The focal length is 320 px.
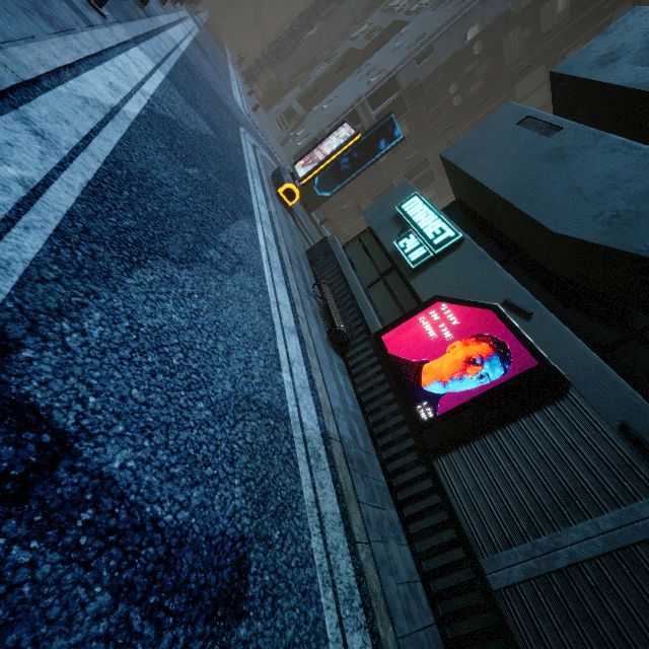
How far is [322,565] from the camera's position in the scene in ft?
9.65

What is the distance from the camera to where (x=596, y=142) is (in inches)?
242

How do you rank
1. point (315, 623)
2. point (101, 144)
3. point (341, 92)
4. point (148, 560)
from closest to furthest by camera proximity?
point (148, 560)
point (315, 623)
point (101, 144)
point (341, 92)

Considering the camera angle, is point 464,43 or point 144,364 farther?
point 464,43

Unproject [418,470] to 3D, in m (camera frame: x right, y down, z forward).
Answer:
(1.43, 2.22, 4.95)

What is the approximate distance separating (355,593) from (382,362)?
376 cm

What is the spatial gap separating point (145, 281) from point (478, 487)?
4.79 metres

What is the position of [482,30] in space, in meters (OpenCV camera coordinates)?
(9.64, -17.94, 19.83)

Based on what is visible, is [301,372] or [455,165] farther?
[455,165]

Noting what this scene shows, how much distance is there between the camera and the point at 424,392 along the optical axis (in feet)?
18.2

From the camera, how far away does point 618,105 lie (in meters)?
6.82

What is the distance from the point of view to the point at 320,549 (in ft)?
9.98

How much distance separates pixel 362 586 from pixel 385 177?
26.4m

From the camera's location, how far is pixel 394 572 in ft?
12.5

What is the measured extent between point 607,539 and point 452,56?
26.0 meters

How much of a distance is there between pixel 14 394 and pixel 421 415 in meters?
5.04

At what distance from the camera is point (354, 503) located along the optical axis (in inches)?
157

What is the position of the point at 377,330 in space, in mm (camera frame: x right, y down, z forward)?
(1120, 117, 6828)

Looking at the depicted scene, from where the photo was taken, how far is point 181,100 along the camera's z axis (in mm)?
7777

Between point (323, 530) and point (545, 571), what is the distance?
2.63 metres

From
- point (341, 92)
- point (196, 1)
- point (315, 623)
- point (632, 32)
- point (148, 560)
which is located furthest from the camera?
point (196, 1)

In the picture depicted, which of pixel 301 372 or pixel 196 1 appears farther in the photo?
pixel 196 1

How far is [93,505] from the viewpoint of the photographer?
1726 millimetres
